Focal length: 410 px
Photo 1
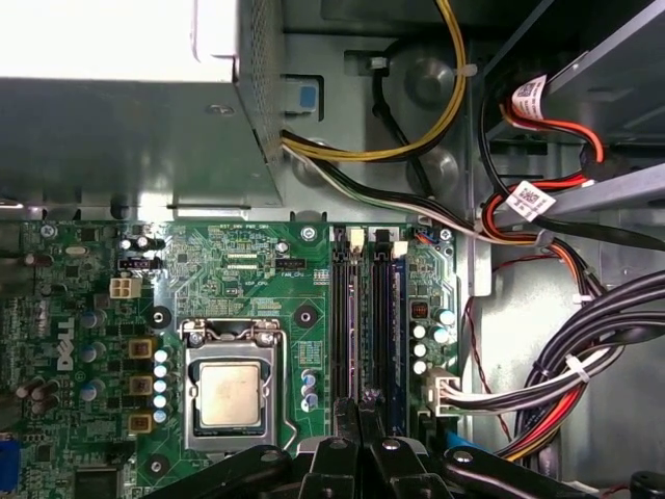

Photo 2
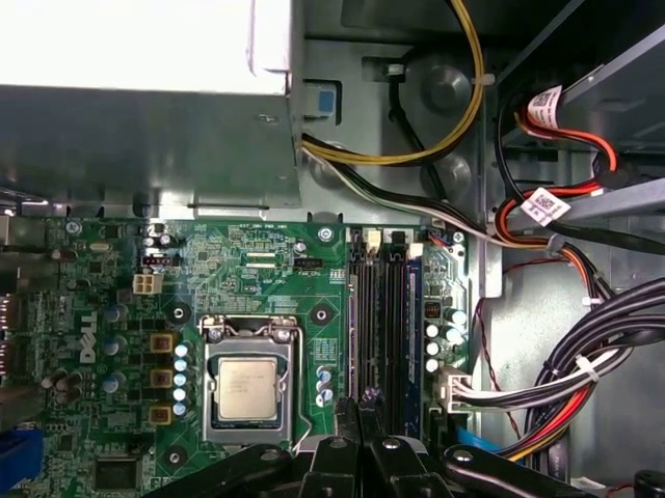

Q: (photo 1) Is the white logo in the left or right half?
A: left
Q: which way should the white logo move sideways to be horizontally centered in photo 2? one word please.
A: right
